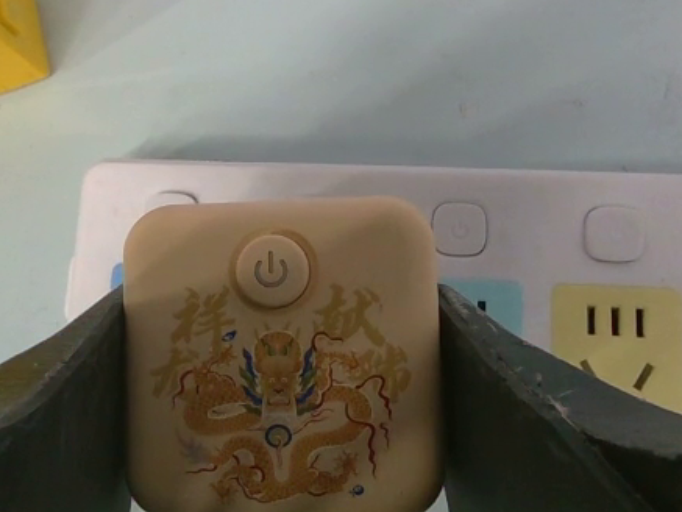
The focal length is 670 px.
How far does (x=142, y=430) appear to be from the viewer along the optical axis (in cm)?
11.2

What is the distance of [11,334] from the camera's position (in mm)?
225

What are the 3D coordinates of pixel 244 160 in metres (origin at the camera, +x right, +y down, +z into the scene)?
(-0.034, -0.033, 0.229)

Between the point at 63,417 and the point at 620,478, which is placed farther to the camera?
the point at 63,417

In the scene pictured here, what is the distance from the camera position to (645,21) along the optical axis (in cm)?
22.9

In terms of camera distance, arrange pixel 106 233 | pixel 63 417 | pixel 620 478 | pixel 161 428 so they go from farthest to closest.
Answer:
pixel 106 233, pixel 161 428, pixel 63 417, pixel 620 478

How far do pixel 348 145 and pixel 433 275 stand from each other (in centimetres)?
11.6

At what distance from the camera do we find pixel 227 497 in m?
0.112

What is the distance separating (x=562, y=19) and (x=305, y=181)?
109 mm

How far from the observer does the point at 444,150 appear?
227 millimetres

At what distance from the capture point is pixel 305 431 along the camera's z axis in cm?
11.3

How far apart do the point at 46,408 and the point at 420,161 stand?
0.165m

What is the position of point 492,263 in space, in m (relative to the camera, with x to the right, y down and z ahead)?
(0.042, 0.002, 0.191)

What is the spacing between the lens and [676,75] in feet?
0.743

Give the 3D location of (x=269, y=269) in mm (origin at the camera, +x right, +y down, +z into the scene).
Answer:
(-13, 2, 115)

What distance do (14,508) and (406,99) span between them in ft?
0.610

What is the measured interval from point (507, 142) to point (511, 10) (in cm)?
4.8

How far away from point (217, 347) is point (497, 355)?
4.6 cm

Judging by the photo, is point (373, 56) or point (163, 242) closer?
point (163, 242)

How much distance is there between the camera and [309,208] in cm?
11.9

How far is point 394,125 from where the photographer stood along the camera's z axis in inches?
9.00

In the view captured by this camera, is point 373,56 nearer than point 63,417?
No

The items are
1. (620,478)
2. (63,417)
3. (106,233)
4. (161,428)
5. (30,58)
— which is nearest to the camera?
(620,478)
